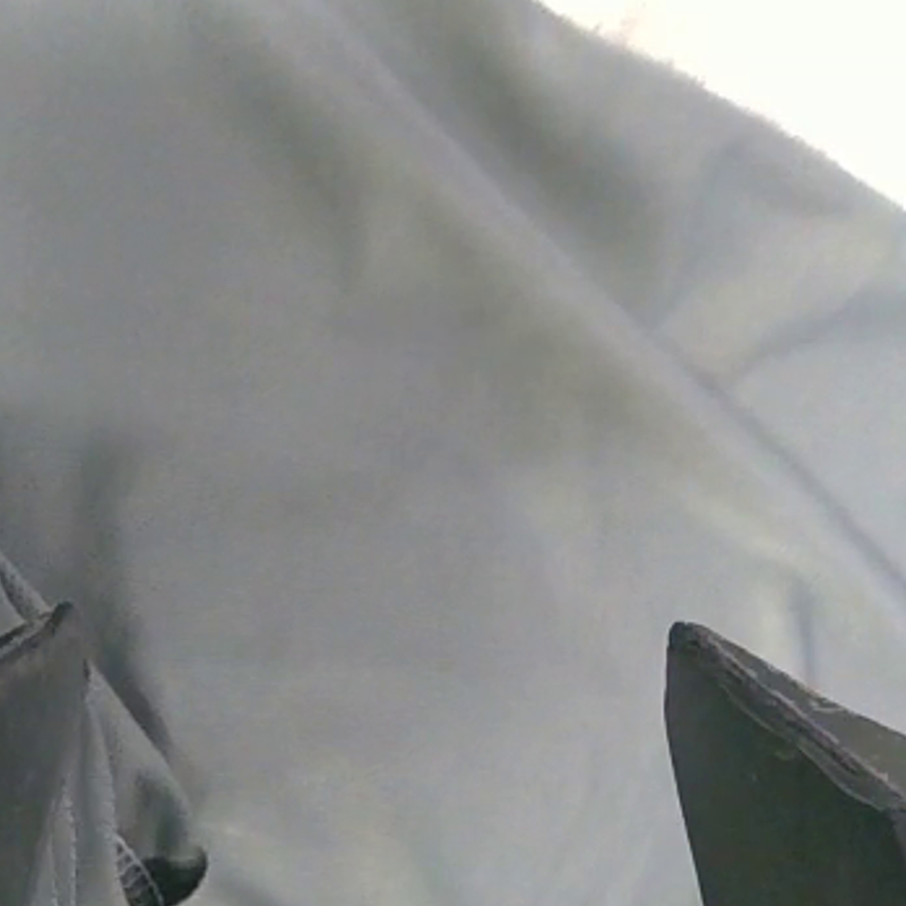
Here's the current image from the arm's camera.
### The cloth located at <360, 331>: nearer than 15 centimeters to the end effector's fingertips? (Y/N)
Y

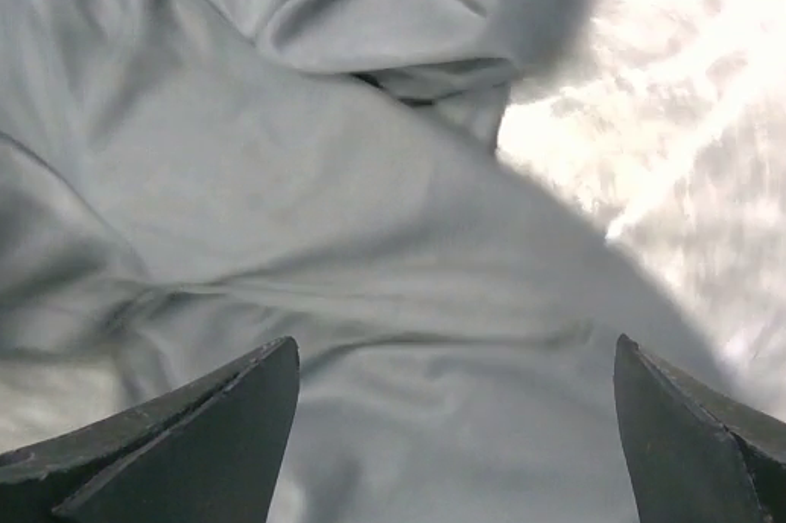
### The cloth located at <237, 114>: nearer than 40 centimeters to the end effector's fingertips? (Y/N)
Y

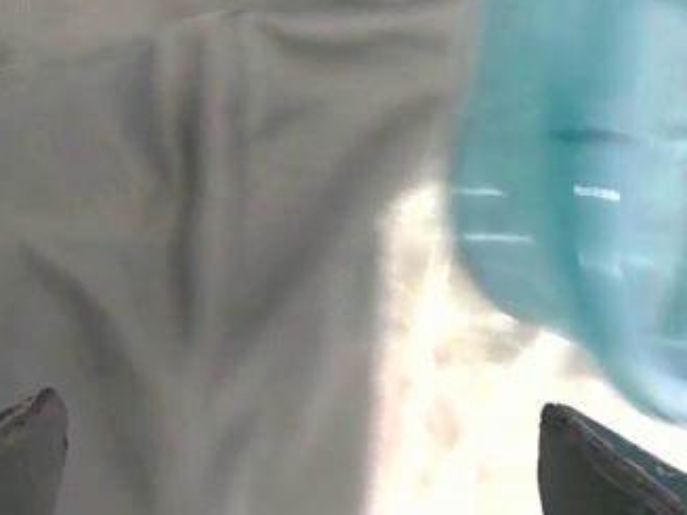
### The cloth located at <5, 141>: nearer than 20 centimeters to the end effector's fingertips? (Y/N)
Y

